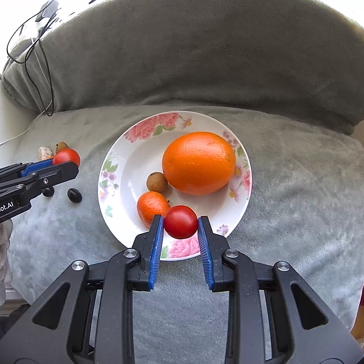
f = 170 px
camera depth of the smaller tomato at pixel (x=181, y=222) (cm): 11.4
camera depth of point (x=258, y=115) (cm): 22.5
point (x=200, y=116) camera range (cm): 20.6
